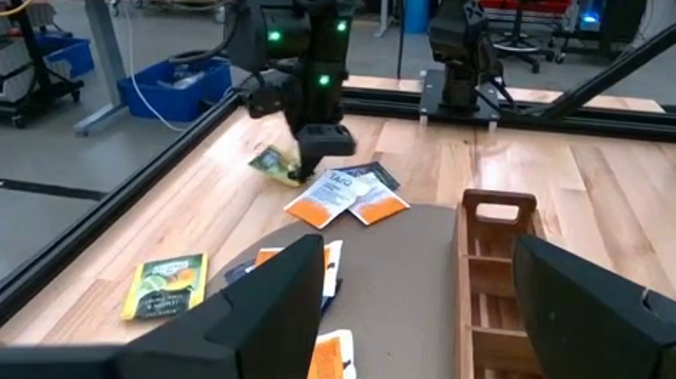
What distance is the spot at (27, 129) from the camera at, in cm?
268.7 cm

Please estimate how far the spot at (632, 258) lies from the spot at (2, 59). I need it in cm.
301.4 cm

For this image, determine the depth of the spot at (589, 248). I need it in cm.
46.3 cm

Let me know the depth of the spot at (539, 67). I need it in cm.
342.2 cm

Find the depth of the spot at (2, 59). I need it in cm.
253.5 cm

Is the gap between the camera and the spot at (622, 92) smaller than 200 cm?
no

